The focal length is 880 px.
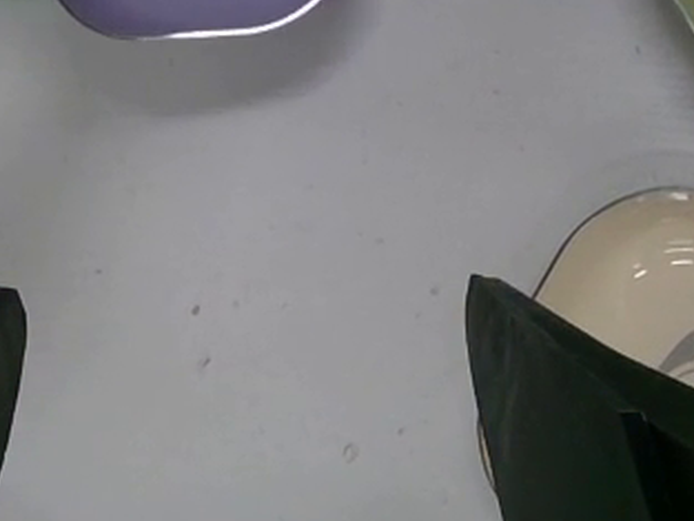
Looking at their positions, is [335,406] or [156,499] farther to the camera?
[156,499]

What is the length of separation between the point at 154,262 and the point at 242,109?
0.094 m

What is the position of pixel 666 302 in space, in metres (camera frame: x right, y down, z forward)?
(0.120, 0.015, 0.344)

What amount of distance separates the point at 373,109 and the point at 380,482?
0.168 m

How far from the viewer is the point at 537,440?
0.114m

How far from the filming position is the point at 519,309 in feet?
0.417

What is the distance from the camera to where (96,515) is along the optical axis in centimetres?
46.5

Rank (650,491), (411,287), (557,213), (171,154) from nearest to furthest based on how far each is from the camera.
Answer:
(650,491)
(557,213)
(411,287)
(171,154)

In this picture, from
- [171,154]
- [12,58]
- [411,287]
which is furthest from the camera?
[12,58]

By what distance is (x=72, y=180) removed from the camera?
0.491 m

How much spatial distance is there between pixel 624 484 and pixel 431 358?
0.992 ft

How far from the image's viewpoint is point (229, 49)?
449mm

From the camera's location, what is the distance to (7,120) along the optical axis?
0.520 m

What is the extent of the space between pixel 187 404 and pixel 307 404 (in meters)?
0.069

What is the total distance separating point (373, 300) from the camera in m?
0.402

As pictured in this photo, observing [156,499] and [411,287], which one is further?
[156,499]

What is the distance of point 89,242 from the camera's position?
1.580ft

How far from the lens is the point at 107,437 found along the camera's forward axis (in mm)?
466

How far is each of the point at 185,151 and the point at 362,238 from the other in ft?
0.377

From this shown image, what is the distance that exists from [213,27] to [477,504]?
0.794 ft

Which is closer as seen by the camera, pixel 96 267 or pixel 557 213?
pixel 557 213

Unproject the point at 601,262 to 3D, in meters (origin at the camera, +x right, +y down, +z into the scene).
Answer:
(0.096, 0.000, 0.340)

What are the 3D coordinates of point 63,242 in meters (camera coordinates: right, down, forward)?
(-0.163, -0.010, 0.491)
